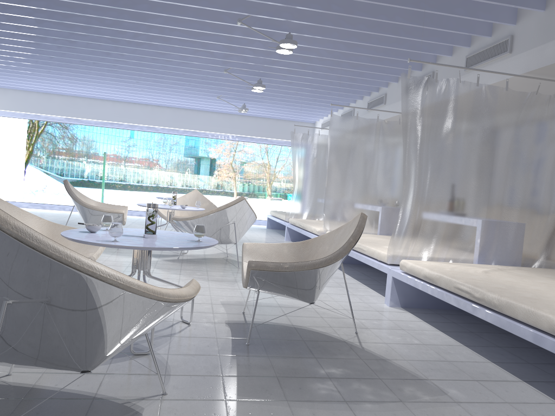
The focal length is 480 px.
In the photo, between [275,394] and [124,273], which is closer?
[275,394]

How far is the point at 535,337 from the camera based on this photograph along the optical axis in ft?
7.28

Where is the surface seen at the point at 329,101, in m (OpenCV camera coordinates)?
(0.92, -1.91, 8.57)

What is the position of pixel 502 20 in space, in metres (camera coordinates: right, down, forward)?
(1.94, -1.62, 4.14)

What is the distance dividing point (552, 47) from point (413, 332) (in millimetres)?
2454

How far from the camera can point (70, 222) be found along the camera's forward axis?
8.15m

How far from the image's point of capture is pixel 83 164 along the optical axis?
1194cm

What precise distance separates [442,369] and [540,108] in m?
2.65

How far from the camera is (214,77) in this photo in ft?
24.7

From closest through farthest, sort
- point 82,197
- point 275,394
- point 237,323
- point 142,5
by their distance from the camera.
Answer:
point 275,394
point 237,323
point 142,5
point 82,197

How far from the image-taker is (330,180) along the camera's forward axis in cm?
604

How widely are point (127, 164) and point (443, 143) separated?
9.72 meters

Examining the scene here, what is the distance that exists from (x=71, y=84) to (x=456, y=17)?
6990 millimetres

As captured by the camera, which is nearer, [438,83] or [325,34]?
[438,83]

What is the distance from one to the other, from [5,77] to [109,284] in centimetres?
921

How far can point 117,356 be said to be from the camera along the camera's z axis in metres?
2.28

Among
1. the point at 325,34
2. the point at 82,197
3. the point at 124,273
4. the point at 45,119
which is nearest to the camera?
the point at 124,273

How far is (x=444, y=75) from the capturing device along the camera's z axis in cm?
533

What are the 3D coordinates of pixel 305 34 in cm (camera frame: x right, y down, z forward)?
(29, -177, 491)

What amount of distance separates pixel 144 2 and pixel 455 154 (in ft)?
10.5

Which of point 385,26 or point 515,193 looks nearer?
point 515,193

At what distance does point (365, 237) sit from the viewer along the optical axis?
545cm

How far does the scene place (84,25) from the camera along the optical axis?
5526mm
